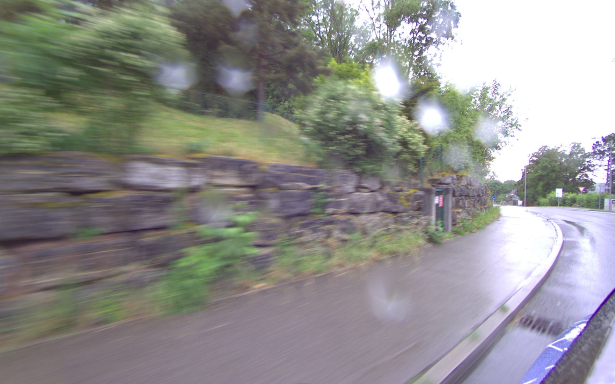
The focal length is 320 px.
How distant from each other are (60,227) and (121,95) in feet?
5.90

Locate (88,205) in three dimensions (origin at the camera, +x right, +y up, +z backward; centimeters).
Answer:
(-228, -17, -337)

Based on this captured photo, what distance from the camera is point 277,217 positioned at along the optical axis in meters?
5.05

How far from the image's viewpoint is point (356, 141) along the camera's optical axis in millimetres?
6251

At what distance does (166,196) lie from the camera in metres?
3.80

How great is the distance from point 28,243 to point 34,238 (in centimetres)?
7

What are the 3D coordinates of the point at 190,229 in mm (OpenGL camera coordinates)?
(-1388, -491, -3909)

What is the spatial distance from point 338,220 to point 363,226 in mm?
775

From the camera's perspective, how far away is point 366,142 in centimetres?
638

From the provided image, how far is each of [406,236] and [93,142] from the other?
571 cm

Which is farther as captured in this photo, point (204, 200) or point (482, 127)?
point (482, 127)

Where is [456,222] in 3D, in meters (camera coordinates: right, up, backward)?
(4.67, -1.01, -9.73)

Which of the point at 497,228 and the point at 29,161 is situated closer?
the point at 29,161

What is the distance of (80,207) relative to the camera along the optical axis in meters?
3.28

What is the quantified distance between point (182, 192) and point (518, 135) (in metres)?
18.6

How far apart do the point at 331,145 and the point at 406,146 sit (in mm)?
3125

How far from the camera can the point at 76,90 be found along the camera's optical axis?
3625 mm

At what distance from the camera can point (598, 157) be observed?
255 ft

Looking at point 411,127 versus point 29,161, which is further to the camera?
point 411,127

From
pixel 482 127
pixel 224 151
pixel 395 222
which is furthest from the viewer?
pixel 482 127

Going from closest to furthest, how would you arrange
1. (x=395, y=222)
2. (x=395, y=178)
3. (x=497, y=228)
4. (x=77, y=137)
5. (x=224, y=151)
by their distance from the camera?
(x=77, y=137), (x=224, y=151), (x=395, y=222), (x=395, y=178), (x=497, y=228)

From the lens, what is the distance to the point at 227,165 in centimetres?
448

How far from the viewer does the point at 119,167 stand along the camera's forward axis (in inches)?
144
